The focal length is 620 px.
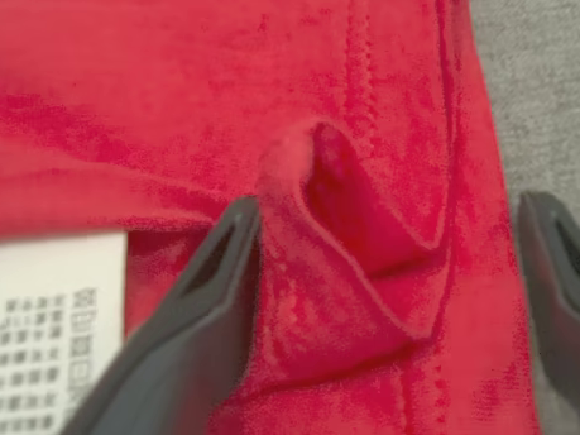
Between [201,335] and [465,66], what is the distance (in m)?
0.07

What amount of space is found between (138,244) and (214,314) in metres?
0.02

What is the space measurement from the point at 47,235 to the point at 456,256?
0.06 metres

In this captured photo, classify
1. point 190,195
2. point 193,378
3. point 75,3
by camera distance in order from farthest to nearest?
1. point 75,3
2. point 190,195
3. point 193,378

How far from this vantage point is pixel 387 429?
0.08 m

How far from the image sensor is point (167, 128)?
11.3 centimetres

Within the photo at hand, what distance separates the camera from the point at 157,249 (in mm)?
102

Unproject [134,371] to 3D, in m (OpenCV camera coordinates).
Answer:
(-0.018, 0.018, 0.079)

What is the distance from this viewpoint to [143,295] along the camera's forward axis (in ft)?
0.32

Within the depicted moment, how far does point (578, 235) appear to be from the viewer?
8.7 centimetres

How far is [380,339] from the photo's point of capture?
84mm

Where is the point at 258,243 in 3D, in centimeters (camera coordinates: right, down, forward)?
(-0.5, 0.4, 9.7)

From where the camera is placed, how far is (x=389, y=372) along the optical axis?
0.280 feet

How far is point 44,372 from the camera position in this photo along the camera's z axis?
94 mm

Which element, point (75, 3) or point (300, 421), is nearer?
point (300, 421)

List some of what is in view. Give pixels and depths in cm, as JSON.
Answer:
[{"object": "garment", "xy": [3, 90], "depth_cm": 12.3}, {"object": "white label", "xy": [17, 349], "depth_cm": 9.6}]

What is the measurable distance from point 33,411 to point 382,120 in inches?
2.60

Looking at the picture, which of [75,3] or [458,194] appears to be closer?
[458,194]
